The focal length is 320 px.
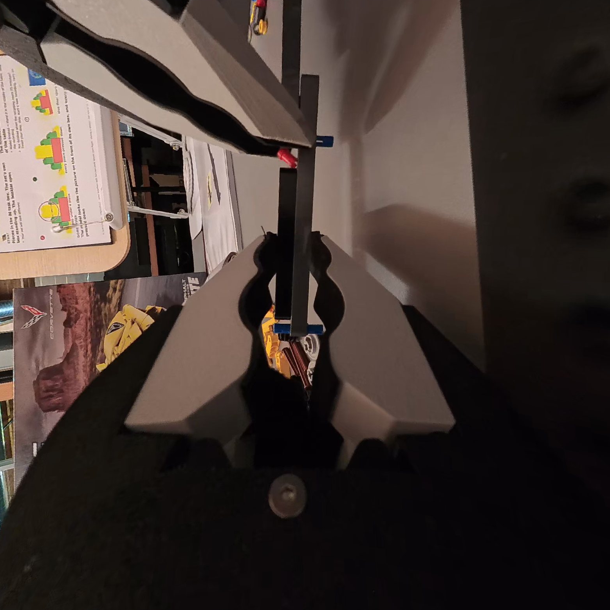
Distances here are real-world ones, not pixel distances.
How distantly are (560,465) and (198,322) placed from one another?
0.288 feet

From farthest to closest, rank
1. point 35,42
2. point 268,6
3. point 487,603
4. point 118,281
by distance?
point 118,281 → point 268,6 → point 35,42 → point 487,603

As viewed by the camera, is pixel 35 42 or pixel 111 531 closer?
pixel 111 531

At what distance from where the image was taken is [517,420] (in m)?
0.069

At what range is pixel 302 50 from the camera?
16.5 centimetres

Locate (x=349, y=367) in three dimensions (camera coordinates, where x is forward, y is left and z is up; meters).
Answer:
(0.078, -0.011, -0.014)

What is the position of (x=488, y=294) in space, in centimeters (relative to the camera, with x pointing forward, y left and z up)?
(7.6, -4.3, 0.3)

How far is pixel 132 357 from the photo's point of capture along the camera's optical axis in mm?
79

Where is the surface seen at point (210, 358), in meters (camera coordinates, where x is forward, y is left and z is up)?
(0.079, 0.024, -0.013)

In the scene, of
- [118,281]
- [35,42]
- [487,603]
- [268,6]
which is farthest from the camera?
[118,281]

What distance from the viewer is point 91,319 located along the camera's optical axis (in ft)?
1.476

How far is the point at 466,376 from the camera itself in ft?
0.254

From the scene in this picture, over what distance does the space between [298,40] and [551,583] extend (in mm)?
174

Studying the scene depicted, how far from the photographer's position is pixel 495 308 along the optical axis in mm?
75

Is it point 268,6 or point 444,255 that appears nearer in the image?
point 444,255

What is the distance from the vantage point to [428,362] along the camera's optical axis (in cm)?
8.0

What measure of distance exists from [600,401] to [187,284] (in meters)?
0.515

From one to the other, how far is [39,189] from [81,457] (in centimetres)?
55.4

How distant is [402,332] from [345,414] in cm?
2.9

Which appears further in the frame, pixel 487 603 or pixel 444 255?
pixel 444 255

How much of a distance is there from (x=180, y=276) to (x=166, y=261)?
1448 millimetres

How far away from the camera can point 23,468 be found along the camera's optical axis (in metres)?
0.400

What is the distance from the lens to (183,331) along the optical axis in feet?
0.283
